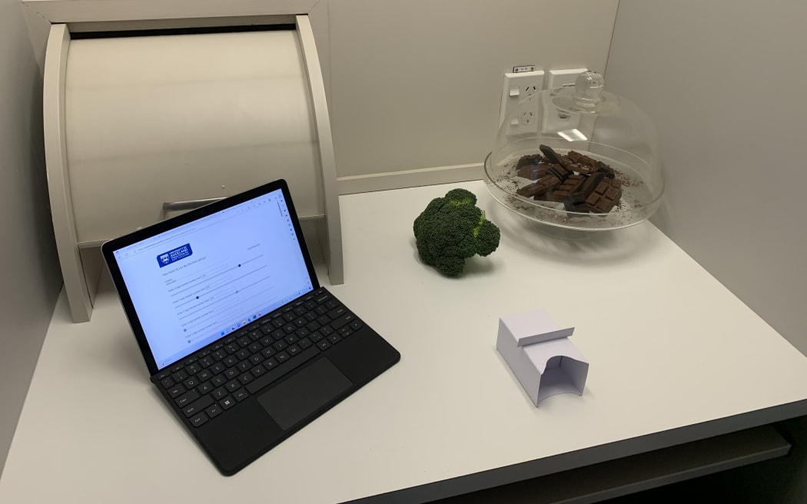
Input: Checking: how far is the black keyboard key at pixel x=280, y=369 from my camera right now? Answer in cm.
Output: Somewhere near 92.7 centimetres.
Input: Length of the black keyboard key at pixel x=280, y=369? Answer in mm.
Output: around 88 millimetres
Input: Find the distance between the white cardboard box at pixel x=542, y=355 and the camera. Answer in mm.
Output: Looks like 904 millimetres.
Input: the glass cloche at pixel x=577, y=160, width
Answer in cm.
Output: Around 24.1 centimetres, I'd say.
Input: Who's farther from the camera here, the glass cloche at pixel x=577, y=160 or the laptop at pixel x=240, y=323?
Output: That's the glass cloche.
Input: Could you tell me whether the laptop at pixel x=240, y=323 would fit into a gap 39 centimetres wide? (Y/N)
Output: Y
